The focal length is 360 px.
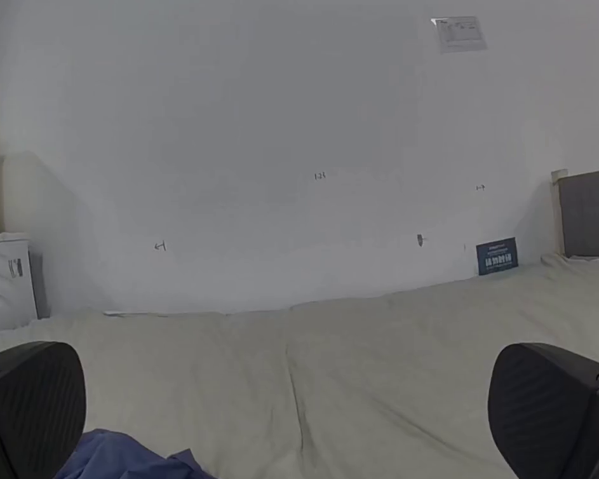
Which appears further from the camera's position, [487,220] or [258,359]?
[487,220]

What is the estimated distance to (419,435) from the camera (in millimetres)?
447

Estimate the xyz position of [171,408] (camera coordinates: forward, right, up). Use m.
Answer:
(0.575, -0.216, -0.304)

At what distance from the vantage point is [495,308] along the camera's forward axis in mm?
861

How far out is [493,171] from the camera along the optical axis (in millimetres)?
1271

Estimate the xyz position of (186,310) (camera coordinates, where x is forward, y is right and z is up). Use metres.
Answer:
(1.359, -0.432, -0.286)

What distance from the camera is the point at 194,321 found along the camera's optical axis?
114.2 centimetres

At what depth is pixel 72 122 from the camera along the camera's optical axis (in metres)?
1.337

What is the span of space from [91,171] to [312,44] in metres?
1.064

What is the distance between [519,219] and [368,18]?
39.76 inches

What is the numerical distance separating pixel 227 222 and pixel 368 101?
0.702 meters

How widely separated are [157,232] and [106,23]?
1011 millimetres

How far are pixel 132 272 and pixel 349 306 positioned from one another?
0.856 metres

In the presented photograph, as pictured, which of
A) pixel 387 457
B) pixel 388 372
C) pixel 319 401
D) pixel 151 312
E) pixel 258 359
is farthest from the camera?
pixel 151 312

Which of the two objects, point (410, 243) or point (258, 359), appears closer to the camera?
point (258, 359)

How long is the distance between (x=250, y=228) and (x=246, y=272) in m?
0.167

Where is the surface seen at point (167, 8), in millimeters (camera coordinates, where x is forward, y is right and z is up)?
(1277, -579, 987)

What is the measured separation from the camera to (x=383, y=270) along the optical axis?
4.310ft

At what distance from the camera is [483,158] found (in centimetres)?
127.0

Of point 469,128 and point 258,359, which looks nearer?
point 258,359

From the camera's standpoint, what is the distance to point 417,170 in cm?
128.6

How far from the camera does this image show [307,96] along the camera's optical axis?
4.211 feet

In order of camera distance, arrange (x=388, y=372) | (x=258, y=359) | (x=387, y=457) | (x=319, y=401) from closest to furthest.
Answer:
(x=387, y=457)
(x=319, y=401)
(x=388, y=372)
(x=258, y=359)
